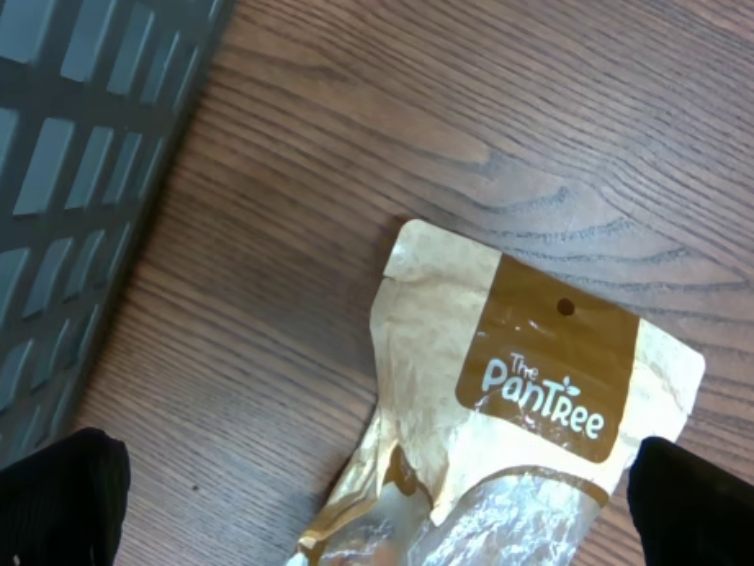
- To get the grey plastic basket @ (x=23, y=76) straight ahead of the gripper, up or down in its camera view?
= up
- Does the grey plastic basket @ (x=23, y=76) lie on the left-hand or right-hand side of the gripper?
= left
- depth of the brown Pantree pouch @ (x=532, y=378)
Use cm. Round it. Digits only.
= 21
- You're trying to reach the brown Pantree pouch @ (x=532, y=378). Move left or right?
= right
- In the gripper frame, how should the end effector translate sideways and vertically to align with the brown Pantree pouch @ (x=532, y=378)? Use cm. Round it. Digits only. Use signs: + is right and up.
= [6, -6]
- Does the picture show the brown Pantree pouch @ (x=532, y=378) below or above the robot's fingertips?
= above
